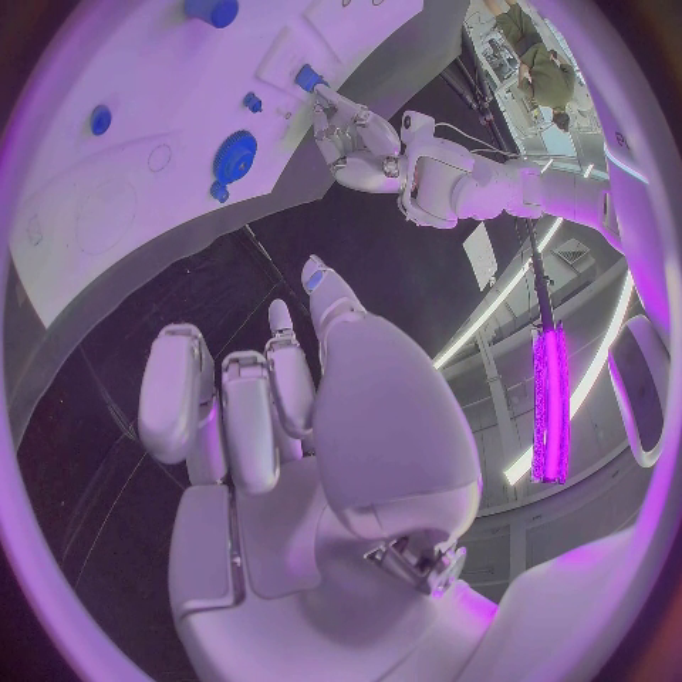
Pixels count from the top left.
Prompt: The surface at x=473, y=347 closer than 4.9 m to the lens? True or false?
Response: true

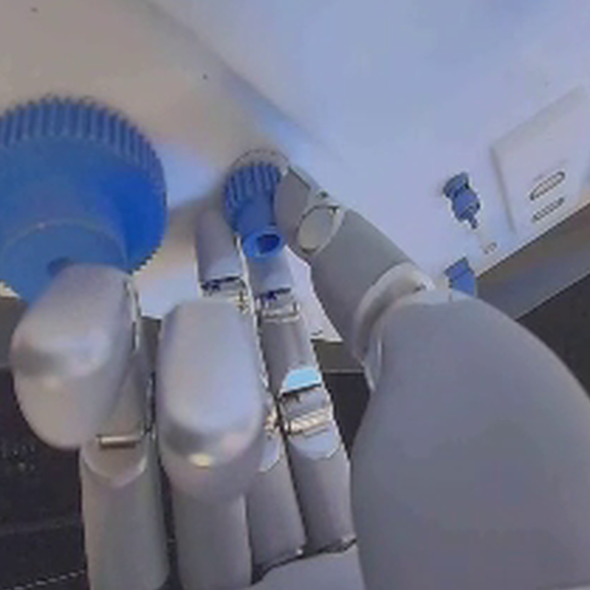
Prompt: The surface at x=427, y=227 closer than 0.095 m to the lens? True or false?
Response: false

